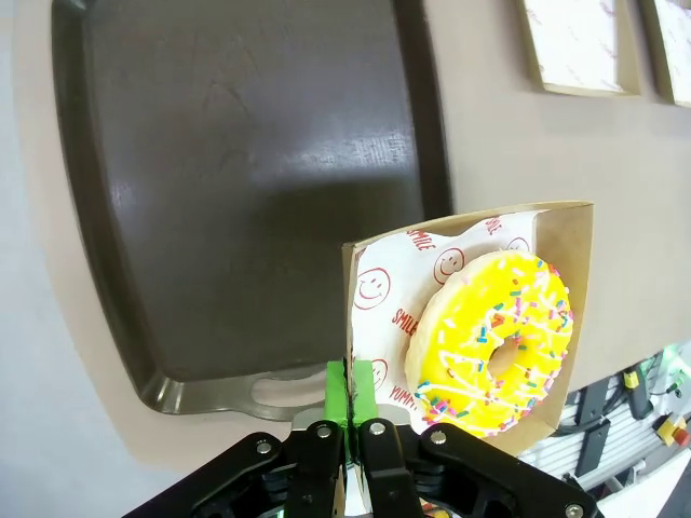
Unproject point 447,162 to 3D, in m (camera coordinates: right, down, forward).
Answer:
(0.079, -0.078, 0.287)

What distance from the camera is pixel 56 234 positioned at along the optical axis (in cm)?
27.6

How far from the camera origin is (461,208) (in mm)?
314

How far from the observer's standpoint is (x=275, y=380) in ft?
1.092

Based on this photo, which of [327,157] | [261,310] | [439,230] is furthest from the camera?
[261,310]

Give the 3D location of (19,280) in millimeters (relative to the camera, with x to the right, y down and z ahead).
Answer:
(-311, 15, 281)

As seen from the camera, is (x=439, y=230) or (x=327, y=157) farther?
(x=327, y=157)

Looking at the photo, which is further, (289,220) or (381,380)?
(289,220)

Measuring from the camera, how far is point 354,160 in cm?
28.6

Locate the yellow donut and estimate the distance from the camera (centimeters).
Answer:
(495, 340), 16.7 centimeters

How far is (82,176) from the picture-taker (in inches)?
9.99

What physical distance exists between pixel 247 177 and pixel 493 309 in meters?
0.201

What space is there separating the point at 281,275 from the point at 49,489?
0.474m

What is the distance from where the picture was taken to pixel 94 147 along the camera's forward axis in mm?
257

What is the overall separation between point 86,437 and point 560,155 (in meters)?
0.567

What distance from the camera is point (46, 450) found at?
341 mm

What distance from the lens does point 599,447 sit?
651 mm

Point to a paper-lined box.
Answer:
(579, 270)

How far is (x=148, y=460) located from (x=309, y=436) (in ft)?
1.211
